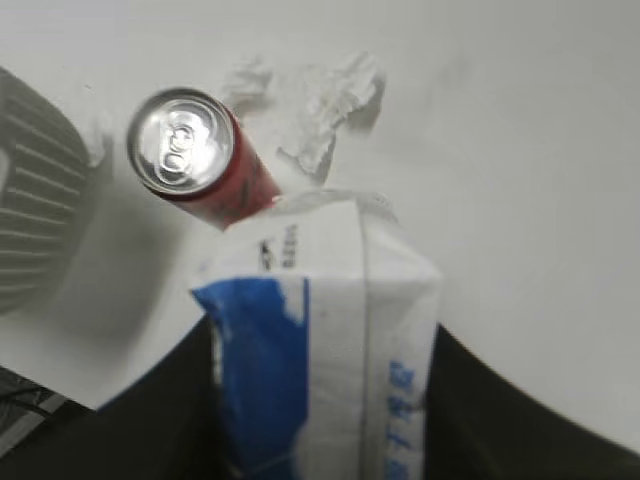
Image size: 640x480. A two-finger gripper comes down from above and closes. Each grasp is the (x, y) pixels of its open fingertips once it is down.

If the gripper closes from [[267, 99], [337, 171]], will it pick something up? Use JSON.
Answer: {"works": false, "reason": "slips"}

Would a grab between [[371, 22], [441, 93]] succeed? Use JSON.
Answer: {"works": false, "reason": "misses"}

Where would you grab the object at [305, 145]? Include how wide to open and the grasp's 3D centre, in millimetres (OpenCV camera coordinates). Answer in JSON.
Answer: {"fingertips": [[311, 57], [383, 129]], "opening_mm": 82, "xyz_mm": [19, -99, 378]}

